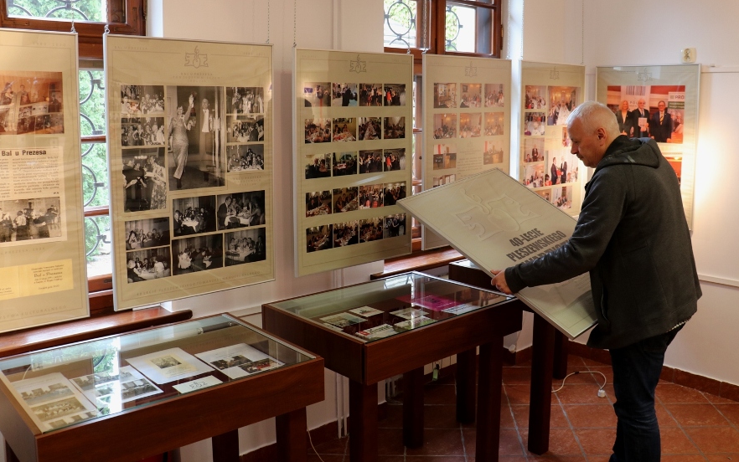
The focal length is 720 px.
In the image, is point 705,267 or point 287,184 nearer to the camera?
point 287,184

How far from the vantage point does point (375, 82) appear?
4.13 meters

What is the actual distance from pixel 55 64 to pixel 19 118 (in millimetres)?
267

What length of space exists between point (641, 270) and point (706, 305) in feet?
7.44

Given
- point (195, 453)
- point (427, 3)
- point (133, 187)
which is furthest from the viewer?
point (427, 3)

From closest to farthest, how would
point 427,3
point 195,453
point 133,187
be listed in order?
point 133,187 → point 195,453 → point 427,3

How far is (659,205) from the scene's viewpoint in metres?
3.22

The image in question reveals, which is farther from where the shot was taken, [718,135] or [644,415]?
[718,135]

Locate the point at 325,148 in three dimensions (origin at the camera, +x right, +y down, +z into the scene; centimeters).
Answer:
(-24, -45, 395)

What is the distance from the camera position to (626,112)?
548 cm

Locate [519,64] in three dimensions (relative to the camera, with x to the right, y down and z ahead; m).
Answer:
(1.06, -1.18, 5.11)

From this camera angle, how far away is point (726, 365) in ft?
16.7

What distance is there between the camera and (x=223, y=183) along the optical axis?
354 centimetres

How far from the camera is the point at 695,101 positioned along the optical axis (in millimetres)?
5059

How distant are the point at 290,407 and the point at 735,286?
3.65m

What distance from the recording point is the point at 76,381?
259cm

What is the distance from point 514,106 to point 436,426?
7.69 ft

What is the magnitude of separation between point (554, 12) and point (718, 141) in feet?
5.09

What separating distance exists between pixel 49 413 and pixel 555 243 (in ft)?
8.24

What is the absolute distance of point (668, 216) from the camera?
3.25 m

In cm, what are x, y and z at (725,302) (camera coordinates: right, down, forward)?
(250, 50, 507)

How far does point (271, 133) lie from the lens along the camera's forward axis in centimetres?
370

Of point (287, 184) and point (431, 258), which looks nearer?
point (287, 184)
